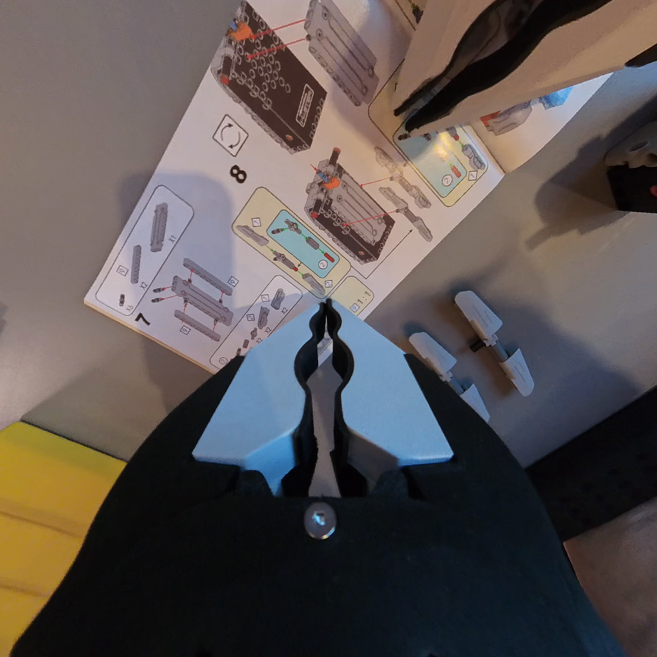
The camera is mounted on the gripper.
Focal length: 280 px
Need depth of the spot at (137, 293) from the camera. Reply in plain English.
From the viewpoint of this photo, the spot at (137, 293) is 14.6 centimetres away.
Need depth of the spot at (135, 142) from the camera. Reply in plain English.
From the viewpoint of this photo, the spot at (135, 142) is 11.9 centimetres away.
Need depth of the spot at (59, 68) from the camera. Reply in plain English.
From the viewpoint of this photo, the spot at (59, 68) is 10.7 centimetres away.
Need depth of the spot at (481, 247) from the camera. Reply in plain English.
From the viewpoint of this photo, the spot at (481, 247) is 15.1 centimetres away.
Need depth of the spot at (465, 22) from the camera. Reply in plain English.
From the viewpoint of this photo, the spot at (465, 22) is 8.1 centimetres away.
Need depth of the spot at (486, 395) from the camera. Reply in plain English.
From the viewpoint of this photo, the spot at (486, 395) is 20.0 centimetres away.
